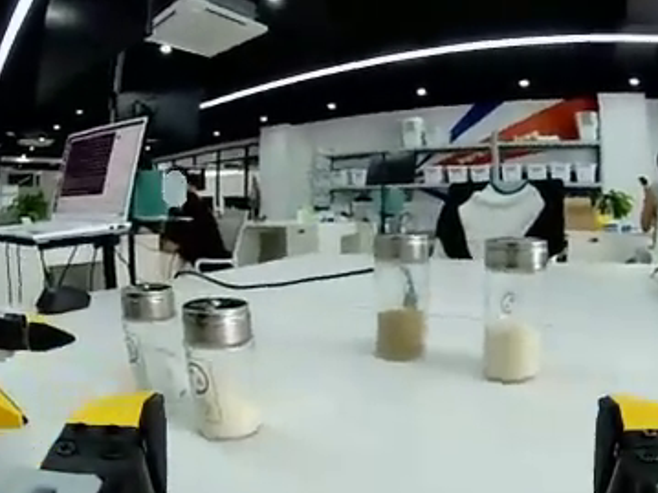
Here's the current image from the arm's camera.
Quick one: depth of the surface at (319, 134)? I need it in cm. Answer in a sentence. The camera sees the surface at (319, 134) at a depth of 572.0 cm.
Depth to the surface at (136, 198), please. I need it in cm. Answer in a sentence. Relative to the camera, the surface at (136, 198) sits at a depth of 183.3 cm.
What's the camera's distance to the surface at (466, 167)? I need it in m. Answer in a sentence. The surface at (466, 167) appears at a camera distance of 4.937 m.
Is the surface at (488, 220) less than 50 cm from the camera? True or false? false
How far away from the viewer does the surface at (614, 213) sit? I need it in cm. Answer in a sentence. In this image, the depth of the surface at (614, 213) is roughly 239.7 cm.
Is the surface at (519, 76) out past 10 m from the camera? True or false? false
